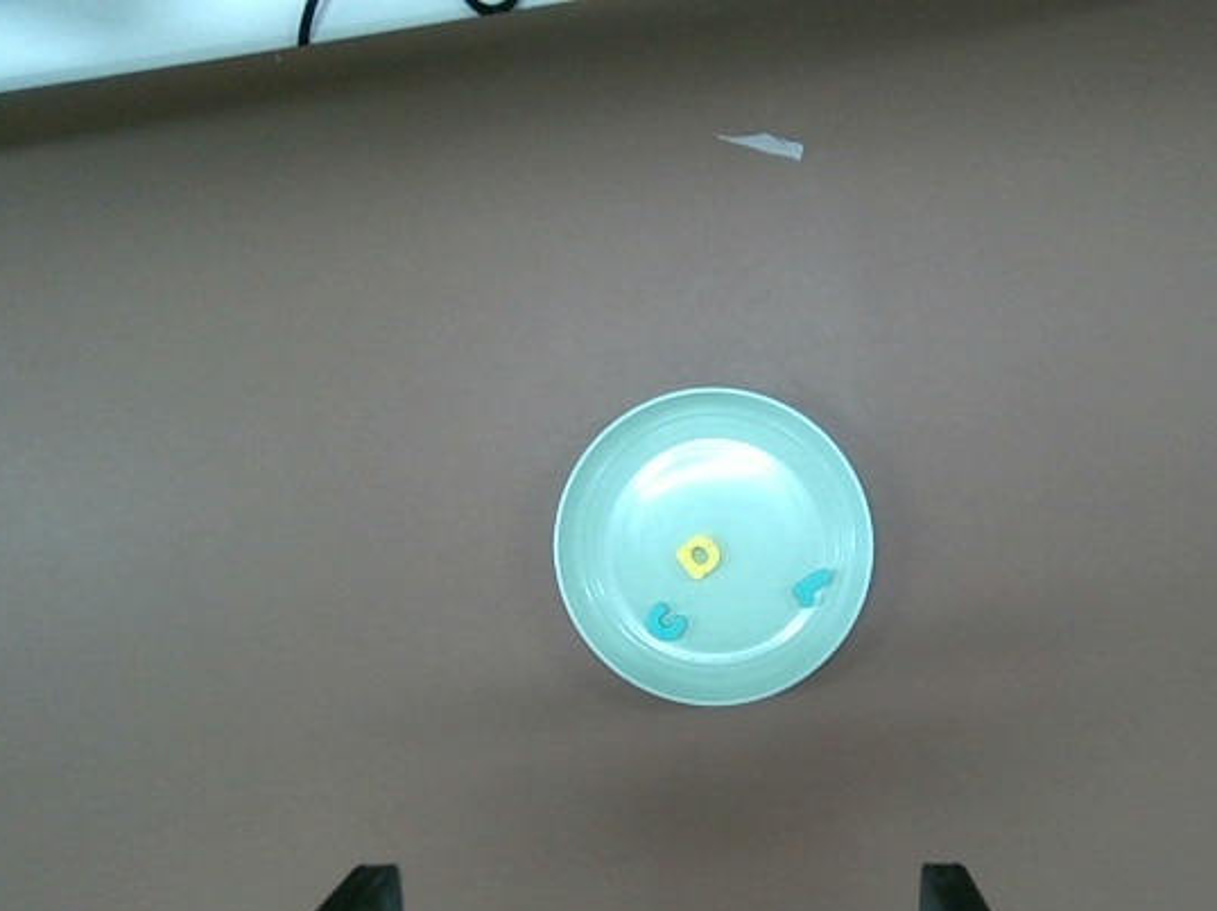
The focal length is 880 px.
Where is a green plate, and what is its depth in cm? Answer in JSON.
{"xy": [715, 525], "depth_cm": 56.4}
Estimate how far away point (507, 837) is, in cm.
58.6
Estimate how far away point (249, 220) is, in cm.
56.5
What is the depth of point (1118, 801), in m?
0.572
